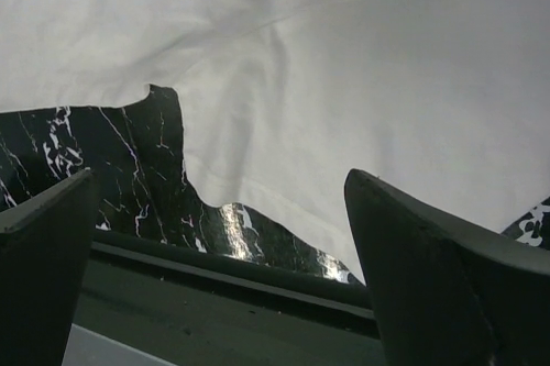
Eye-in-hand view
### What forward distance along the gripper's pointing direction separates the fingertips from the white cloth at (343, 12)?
About 3.0 in, forward only.

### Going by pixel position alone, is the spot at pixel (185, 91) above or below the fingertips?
The spot at pixel (185, 91) appears above the fingertips in the image.

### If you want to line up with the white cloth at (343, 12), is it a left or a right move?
My answer: right.

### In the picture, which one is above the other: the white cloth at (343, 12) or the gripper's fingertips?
The white cloth at (343, 12) appears above the gripper's fingertips in the picture.

